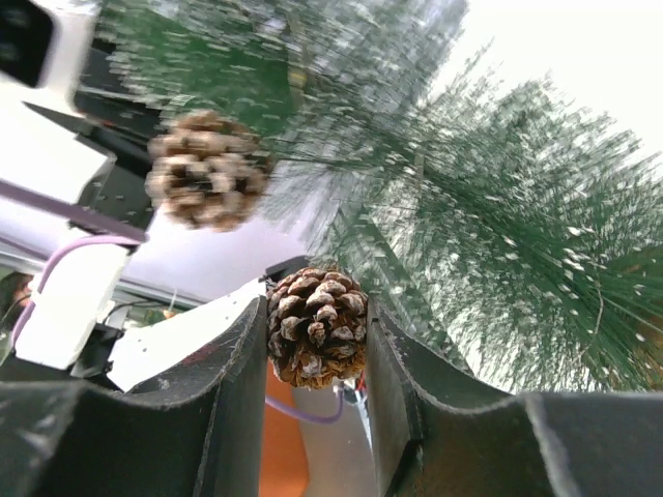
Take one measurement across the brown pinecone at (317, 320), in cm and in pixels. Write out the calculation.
Physical size ~ 4.1 cm
Opposite edges: (317, 268), (317, 388)
Size in pixels = 388 - 268 = 120 px
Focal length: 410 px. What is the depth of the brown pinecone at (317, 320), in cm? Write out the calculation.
Depth = focal length * physical size / size in pixels = 410 * 4.1 / 120 = 14.0 cm
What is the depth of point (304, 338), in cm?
13.2
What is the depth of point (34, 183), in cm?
62.1
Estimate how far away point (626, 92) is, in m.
0.305
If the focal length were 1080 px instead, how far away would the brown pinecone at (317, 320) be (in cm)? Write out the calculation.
Depth = focal length * physical size / size in pixels = 1080 * 4.1 / 120 = 36.9 cm
